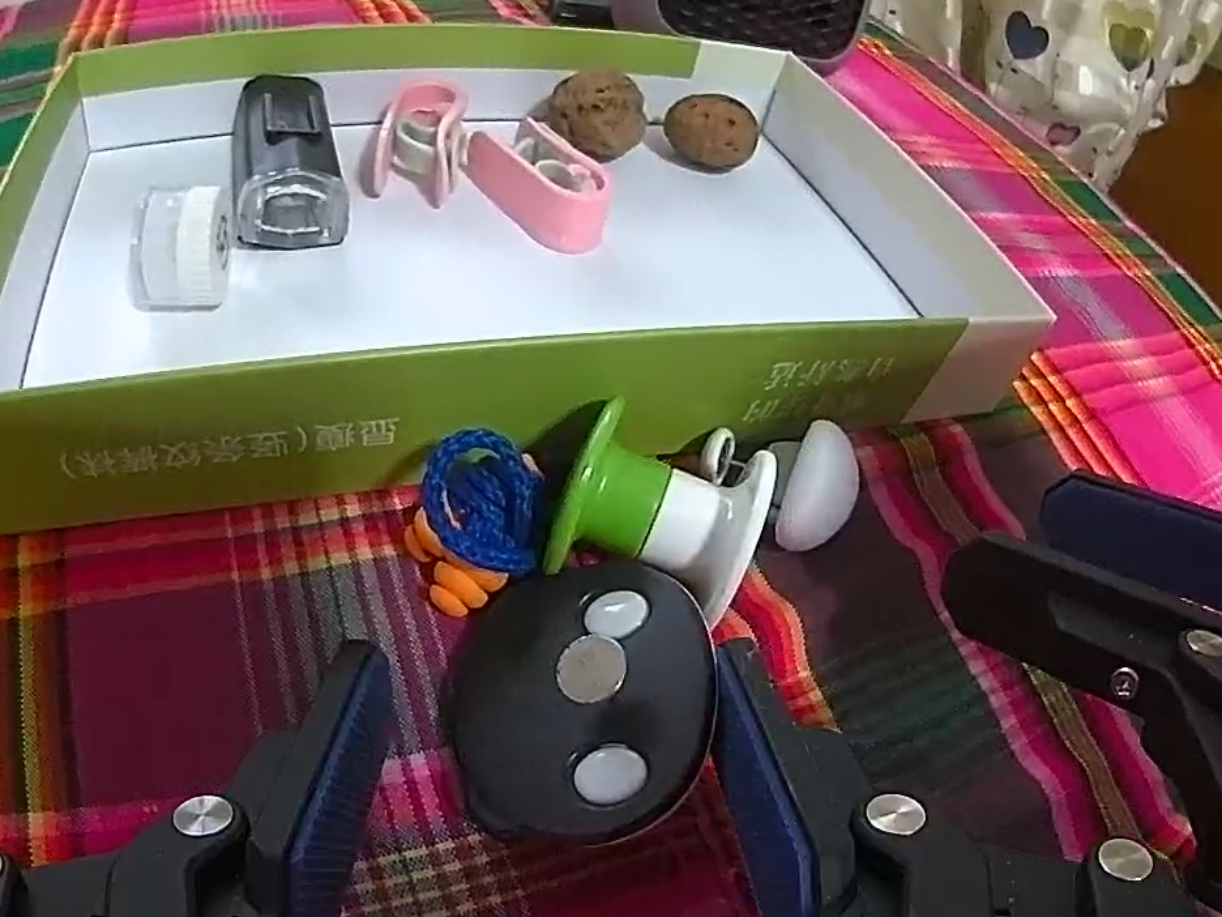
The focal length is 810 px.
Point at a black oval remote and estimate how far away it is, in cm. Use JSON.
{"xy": [580, 717], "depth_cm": 10.8}
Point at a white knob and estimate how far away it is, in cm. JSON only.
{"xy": [815, 482], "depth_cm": 13.9}
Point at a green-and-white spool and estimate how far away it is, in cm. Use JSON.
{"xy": [658, 508], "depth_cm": 12.8}
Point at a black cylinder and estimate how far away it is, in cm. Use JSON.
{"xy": [286, 175], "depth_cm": 17.4}
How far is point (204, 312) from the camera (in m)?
0.17
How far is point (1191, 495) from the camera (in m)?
0.19
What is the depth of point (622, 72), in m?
0.24
